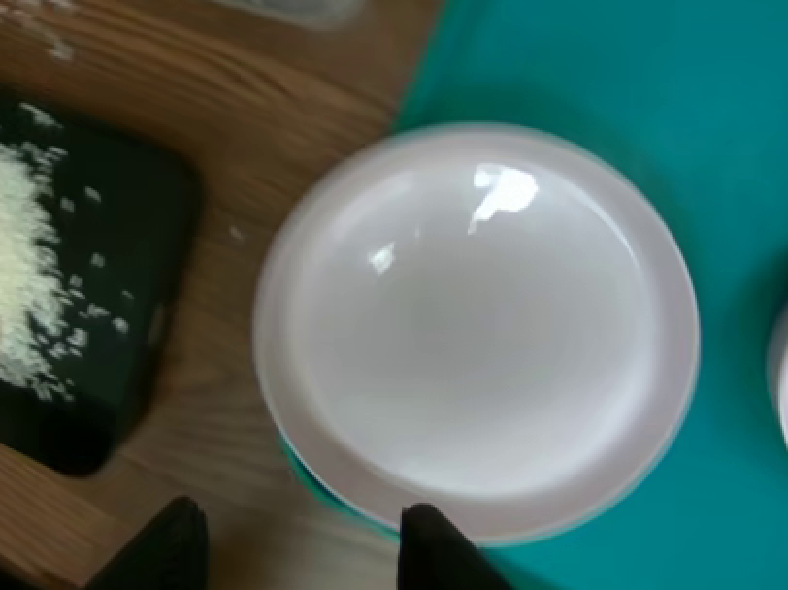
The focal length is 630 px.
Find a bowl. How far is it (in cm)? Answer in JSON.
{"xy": [478, 319], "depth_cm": 29.0}
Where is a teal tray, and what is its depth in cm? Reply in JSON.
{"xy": [705, 65], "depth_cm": 25.2}
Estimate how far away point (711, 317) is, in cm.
26.8
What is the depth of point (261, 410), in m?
0.343
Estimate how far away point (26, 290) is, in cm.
37.0
